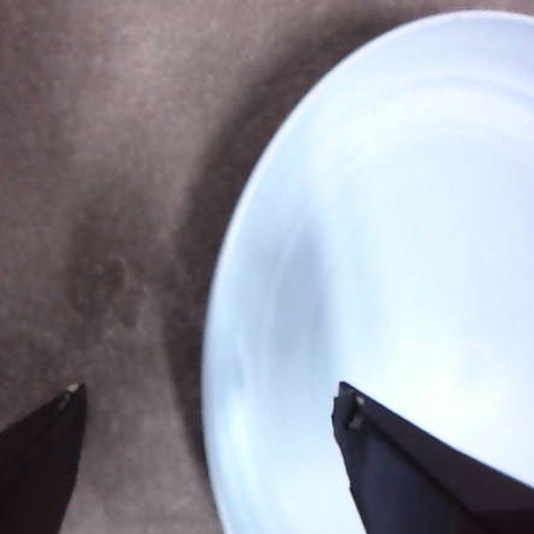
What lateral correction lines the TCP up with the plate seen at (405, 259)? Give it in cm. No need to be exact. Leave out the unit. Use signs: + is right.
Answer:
+6
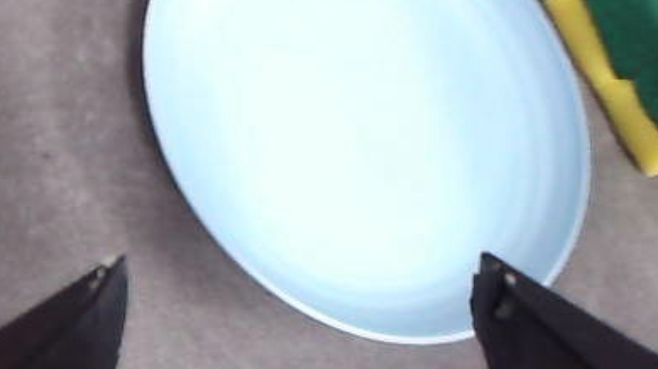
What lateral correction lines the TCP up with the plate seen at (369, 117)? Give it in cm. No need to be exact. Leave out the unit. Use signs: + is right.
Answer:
+3
